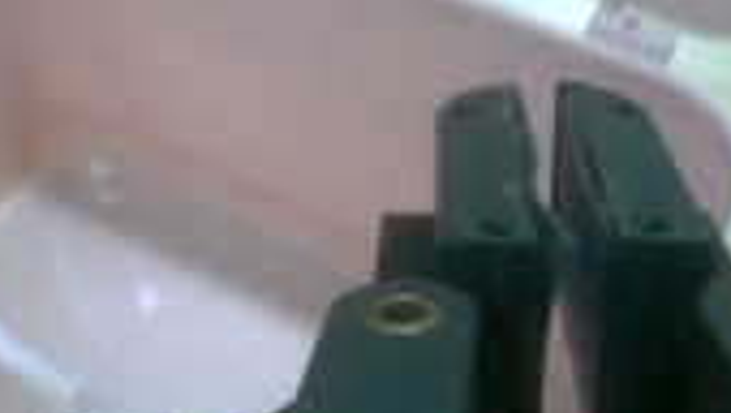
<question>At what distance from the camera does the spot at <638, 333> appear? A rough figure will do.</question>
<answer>Around 3 in.</answer>
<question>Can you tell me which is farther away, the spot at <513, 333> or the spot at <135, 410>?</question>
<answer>The spot at <135, 410> is more distant.</answer>
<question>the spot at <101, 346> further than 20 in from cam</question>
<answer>no</answer>
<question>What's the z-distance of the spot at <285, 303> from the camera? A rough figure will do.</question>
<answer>About 12 in.</answer>
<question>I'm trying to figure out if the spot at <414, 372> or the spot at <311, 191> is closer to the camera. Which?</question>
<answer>The spot at <414, 372> is the nearer one.</answer>
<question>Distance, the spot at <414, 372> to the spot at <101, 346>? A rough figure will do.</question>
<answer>approx 10 in</answer>
